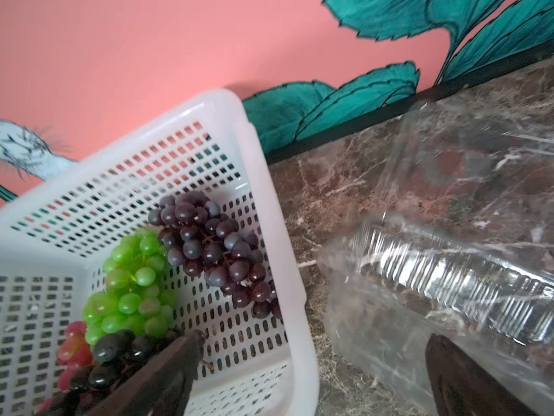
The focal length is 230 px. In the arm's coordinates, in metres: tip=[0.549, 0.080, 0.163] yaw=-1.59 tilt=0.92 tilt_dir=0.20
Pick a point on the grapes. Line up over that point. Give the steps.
Grapes: pixel (210, 244)
Spot straight below the gripper: (352, 336)
Gap right in the image ≈ -0.129 m
Gap up in the image ≈ 0.077 m
Image right, in the arm's axes = (cos(yaw), sin(yaw)) = (cos(-1.59), sin(-1.59)) = (-0.019, -1.000)
Image up, in the arm's axes = (-sin(yaw), cos(yaw)) = (1.000, -0.019)
Move = gap right × image right + gap up × image up = -0.129 × (-0.019, -1.000) + 0.077 × (1.000, -0.019) = (0.079, 0.128) m
New position = tip + move = (0.549, 0.080) + (0.079, 0.128) = (0.628, 0.208) m
Distance to move = √(0.079² + 0.128²) = 0.150 m
Already lined up (within 0.02 m)? 0.150 ≥ 0.02, so no
